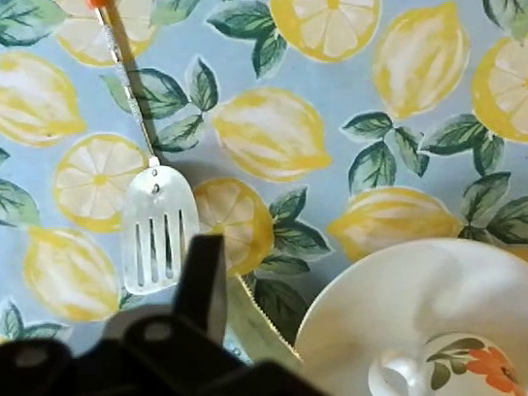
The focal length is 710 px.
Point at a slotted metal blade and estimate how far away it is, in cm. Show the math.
Pixel: (160, 228)
Edge pixels: (161, 165), (161, 290)
Size in the image = 290 - 165 = 125 px
True size ≈ 9.1 cm
Distance = focal length × true size / size in the image = 710 × 9.1 / 125 = 51.7 cm
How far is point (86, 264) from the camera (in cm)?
54.8
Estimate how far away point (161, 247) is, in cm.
51.3
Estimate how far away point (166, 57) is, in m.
0.50
